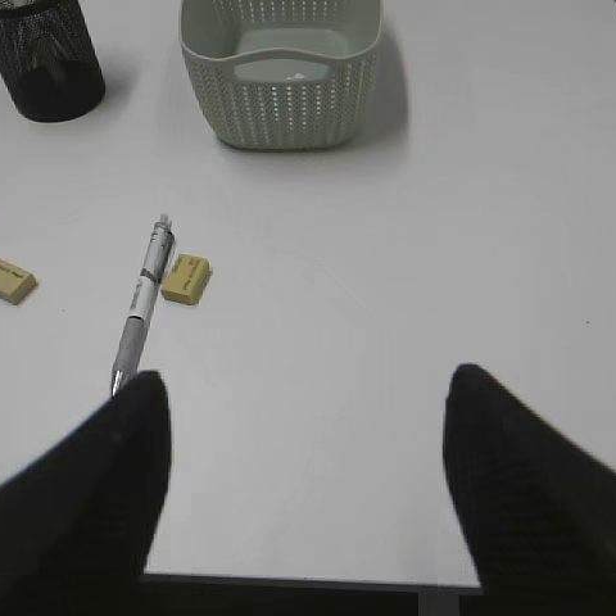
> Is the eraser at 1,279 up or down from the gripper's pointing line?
down
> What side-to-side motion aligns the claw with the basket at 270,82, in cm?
left: 2.1
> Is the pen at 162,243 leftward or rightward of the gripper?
left
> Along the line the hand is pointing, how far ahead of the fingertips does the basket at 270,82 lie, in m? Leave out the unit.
0.354
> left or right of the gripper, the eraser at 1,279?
left
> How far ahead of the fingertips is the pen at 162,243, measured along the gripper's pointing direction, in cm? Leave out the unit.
30.7
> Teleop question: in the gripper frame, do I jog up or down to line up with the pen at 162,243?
down
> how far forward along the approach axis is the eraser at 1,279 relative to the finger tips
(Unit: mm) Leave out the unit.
279
